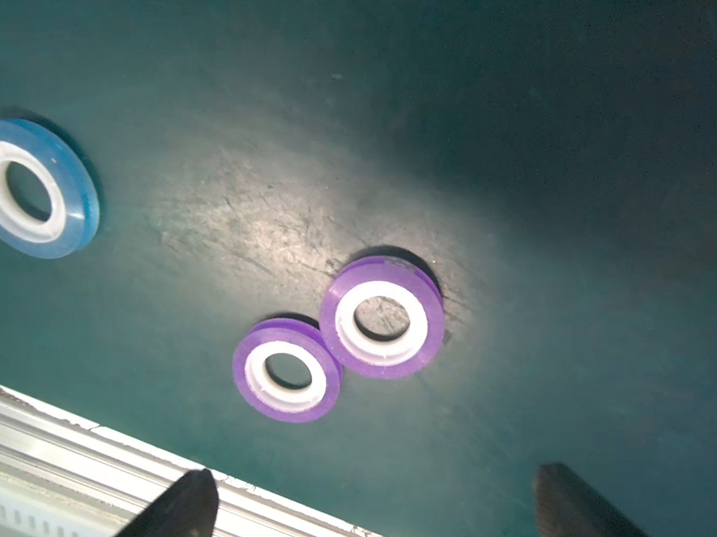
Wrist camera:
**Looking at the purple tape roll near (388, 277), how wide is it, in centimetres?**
5.3 cm

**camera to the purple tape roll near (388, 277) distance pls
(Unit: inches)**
5.8 in

